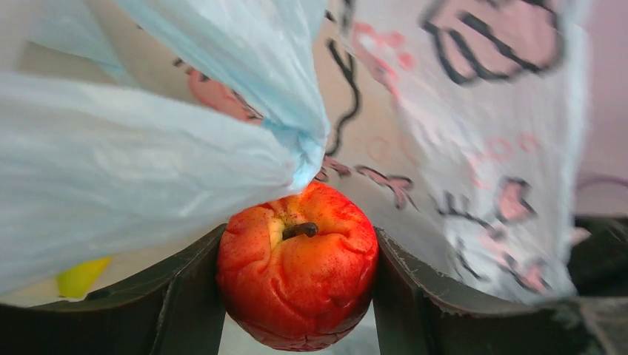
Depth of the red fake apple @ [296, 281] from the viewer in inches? 3.8 inches
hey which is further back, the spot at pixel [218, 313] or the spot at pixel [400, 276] the spot at pixel [218, 313]
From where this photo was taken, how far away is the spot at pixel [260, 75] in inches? 4.6 inches
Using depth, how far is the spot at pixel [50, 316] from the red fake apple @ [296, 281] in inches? 2.5 inches
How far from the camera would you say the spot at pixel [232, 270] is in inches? 4.0 inches
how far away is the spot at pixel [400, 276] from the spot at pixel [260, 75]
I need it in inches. 3.3 inches
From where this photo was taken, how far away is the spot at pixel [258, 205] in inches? 4.6 inches
